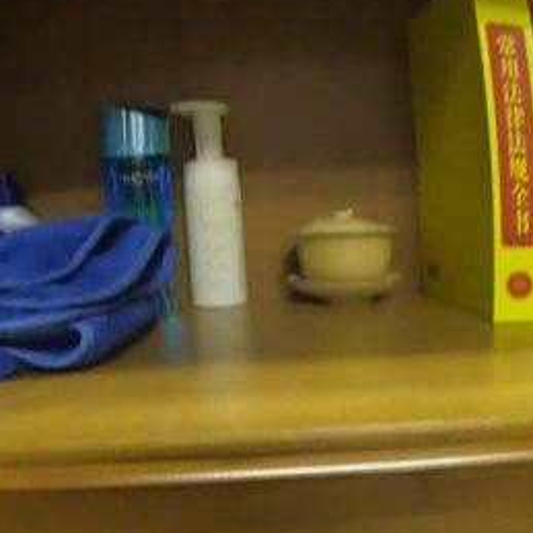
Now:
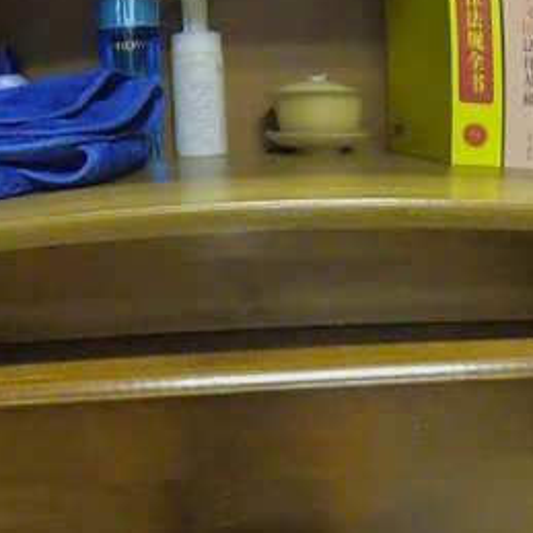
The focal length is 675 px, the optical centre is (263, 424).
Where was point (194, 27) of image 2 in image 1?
[208, 155]
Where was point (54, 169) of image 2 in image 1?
[45, 349]
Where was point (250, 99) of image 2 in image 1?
[270, 239]
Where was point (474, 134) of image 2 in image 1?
[518, 284]
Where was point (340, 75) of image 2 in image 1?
[368, 207]
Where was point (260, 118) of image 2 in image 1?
[281, 261]
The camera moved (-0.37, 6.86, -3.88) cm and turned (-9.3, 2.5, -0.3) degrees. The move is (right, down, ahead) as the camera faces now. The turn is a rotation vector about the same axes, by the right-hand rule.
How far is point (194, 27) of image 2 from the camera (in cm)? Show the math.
Same point in image 1: (208, 155)
Lens distortion: too large to triangulate
Estimated depth ~ 48.2 cm
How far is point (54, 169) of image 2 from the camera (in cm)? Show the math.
Same point in image 1: (45, 349)
Lens distortion: too large to triangulate
Estimated depth ~ 34.9 cm
